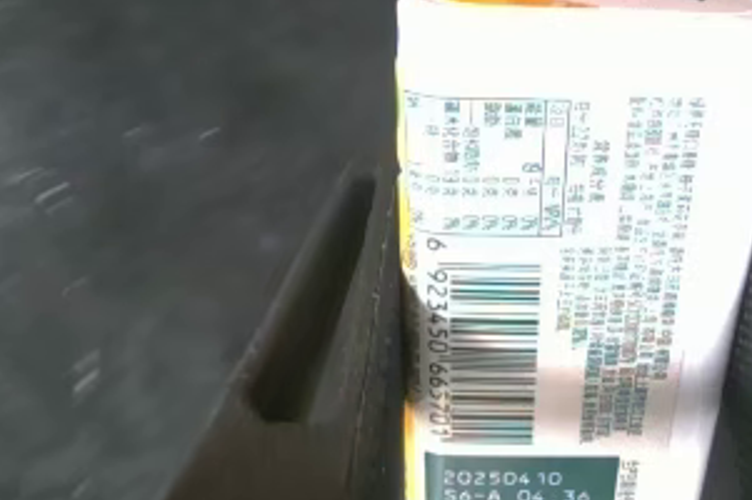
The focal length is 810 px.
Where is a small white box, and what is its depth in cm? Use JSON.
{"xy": [595, 56], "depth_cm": 9.4}
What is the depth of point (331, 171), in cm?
13.8
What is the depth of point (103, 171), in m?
0.143
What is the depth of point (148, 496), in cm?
17.9
